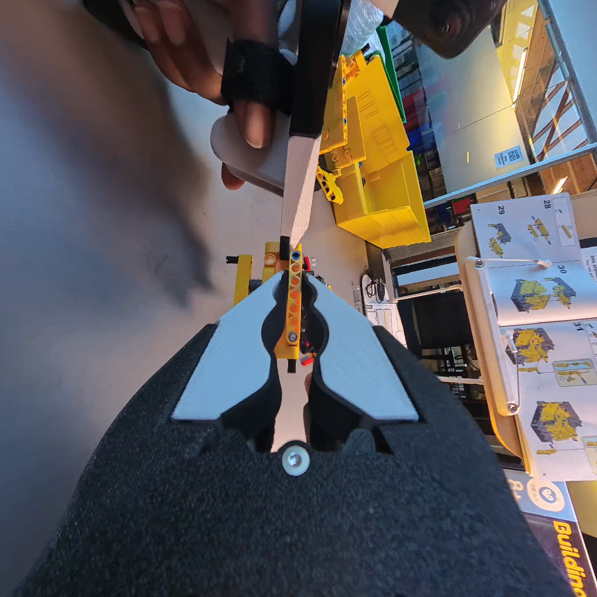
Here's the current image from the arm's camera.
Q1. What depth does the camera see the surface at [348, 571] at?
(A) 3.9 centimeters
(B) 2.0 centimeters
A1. (A) 3.9 centimeters

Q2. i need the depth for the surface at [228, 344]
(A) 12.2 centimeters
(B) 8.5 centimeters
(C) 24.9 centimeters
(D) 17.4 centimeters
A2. (B) 8.5 centimeters

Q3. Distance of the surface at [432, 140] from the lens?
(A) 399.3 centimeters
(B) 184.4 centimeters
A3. (A) 399.3 centimeters

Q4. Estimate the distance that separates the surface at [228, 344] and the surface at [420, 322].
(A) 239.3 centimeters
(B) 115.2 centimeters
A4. (A) 239.3 centimeters

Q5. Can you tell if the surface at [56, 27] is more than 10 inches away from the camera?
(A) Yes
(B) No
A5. (B) No

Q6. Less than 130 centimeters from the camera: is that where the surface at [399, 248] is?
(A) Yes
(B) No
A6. (B) No

